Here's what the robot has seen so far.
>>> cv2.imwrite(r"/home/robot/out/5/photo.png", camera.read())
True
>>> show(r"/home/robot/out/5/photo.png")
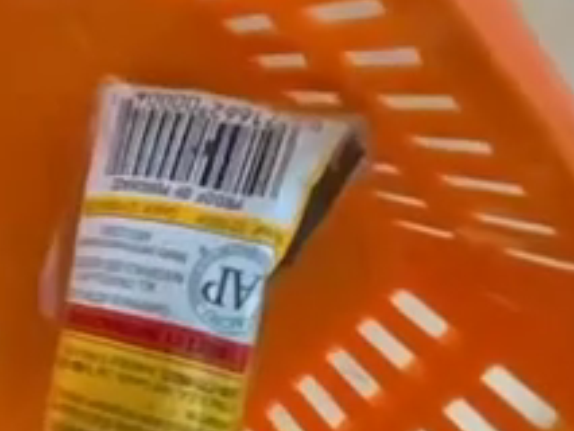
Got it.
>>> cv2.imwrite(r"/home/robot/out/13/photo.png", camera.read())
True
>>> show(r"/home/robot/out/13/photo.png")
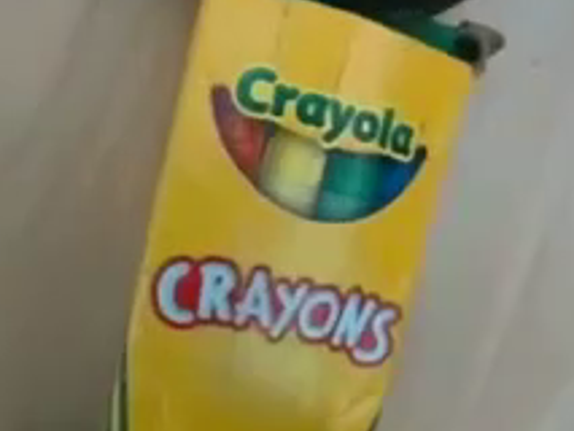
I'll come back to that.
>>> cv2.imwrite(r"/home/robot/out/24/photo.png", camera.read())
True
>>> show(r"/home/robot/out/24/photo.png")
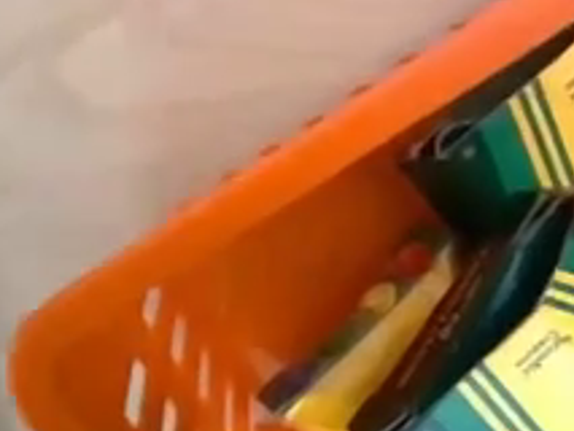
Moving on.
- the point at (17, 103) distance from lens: 13.3 cm.
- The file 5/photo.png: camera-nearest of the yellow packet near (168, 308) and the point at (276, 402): The yellow packet near (168, 308).
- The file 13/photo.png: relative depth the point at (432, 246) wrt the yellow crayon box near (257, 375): 3.6 cm.
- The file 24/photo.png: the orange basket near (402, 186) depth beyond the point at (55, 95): 2.3 cm.
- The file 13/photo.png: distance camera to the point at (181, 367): 9.8 cm.
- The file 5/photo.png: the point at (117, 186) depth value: 10.1 cm.
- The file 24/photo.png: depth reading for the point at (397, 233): 16.0 cm.
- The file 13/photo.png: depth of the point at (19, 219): 10.7 cm.
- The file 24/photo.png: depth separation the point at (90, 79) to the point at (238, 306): 2.2 cm.
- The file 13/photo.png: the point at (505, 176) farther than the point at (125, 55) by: 2.9 cm.
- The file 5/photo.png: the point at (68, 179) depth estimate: 15.5 cm.
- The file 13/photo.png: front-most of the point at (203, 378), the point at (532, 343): The point at (203, 378).
